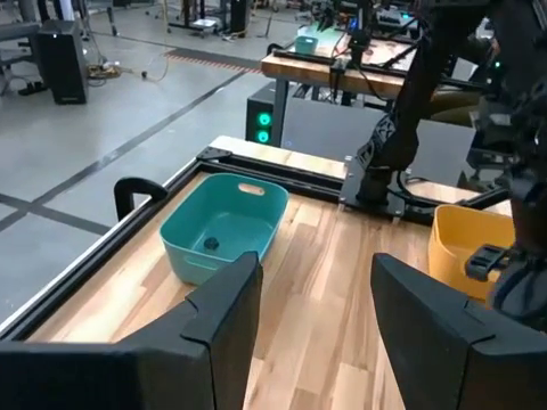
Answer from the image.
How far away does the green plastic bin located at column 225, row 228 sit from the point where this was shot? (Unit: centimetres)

64.5 centimetres

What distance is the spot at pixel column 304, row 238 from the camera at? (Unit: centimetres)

65.1 centimetres

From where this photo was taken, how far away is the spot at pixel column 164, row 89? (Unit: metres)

3.900 metres

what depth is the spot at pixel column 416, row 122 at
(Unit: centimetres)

60.2 centimetres

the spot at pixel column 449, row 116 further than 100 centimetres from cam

yes

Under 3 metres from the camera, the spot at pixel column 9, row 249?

yes

